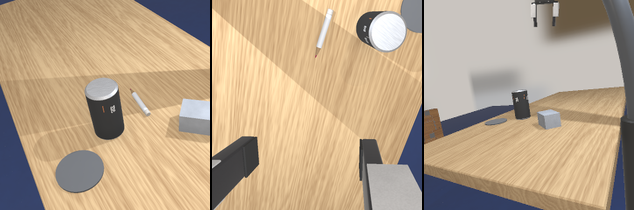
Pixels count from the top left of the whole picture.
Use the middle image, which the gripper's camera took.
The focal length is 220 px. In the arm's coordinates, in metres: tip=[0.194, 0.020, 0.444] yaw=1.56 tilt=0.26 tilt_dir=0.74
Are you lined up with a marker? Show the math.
Marker: pixel (324, 30)
Spot straight below the gripper: (310, 55)
Offset right in the picture ≈ 0.029 m
Offset up in the picture ≈ 0.050 m
Picture right, in the arm's axes = (cos(yaw), sin(yaw)) = (cos(1.56), sin(1.56)) = (0.011, 1.000)
Picture up, in the arm's axes = (-sin(yaw), cos(yaw)) = (-1.000, 0.011)
Move = offset right × picture right + offset up × picture up = 0.029 × (0.011, 1.000) + 0.050 × (-1.000, 0.011) = (-0.050, 0.030) m
Goal = tip + move = (0.194, 0.020) + (-0.050, 0.030) = (0.144, 0.050) m
Length of the move = √((-0.050)² + 0.030²) = 0.058 m
Lined up (within 0.02 m)? 0.058 ≥ 0.02, so no
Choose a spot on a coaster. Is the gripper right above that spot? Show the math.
Coaster: pixel (421, 14)
Spot straight below the gripper: (310, 55)
Offset right in the picture ≈ 0.241 m
Offset up in the picture ≈ 0.084 m
Picture right, in the arm's axes = (cos(yaw), sin(yaw)) = (cos(1.56), sin(1.56)) = (0.011, 1.000)
Picture up, in the arm's axes = (-sin(yaw), cos(yaw)) = (-1.000, 0.011)
Move = offset right × picture right + offset up × picture up = 0.241 × (0.011, 1.000) + 0.084 × (-1.000, 0.011) = (-0.081, 0.242) m
Goal = tip + move = (0.194, 0.020) + (-0.081, 0.242) = (0.113, 0.262) m
Length of the move = √((-0.081)² + 0.242²) = 0.255 m
Lined up (within 0.02 m)? 0.255 ≥ 0.02, so no
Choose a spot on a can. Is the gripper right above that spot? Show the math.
Can: pixel (382, 30)
Spot straight below the gripper: (310, 55)
Offset right in the picture ≈ 0.118 m
Offset up in the picture ≈ 0.058 m
Picture right, in the arm's axes = (cos(yaw), sin(yaw)) = (cos(1.56), sin(1.56)) = (0.011, 1.000)
Picture up, in the arm's axes = (-sin(yaw), cos(yaw)) = (-1.000, 0.011)
Move = offset right × picture right + offset up × picture up = 0.118 × (0.011, 1.000) + 0.058 × (-1.000, 0.011) = (-0.057, 0.119) m
Goal = tip + move = (0.194, 0.020) + (-0.057, 0.119) = (0.137, 0.139) m
Length of the move = √((-0.057)² + 0.119²) = 0.132 m
Lined up (within 0.02 m)? 0.132 ≥ 0.02, so no
